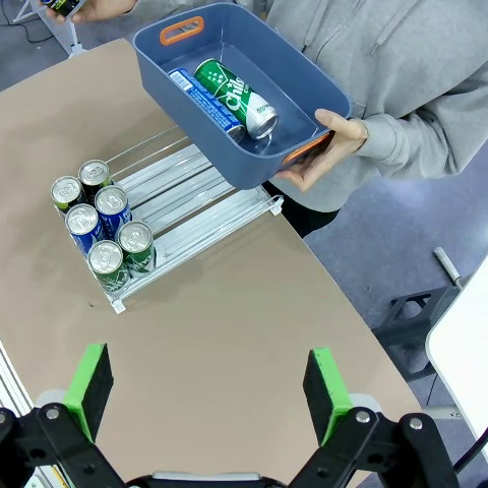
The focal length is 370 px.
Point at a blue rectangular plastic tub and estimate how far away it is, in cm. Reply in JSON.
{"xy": [226, 33], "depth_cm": 53.5}
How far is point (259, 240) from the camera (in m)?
0.703
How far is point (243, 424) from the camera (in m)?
0.582
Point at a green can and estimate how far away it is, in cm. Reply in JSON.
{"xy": [246, 104], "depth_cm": 45.5}
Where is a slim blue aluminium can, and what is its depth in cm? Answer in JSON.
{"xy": [111, 202], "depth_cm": 54.9}
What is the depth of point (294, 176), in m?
0.477
